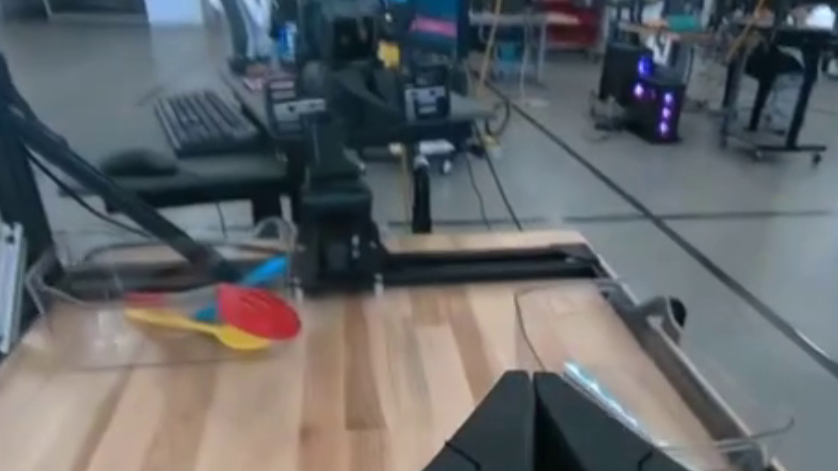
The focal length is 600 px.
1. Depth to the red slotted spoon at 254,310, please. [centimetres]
~57.2 centimetres
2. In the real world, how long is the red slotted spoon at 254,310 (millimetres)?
~77 millimetres
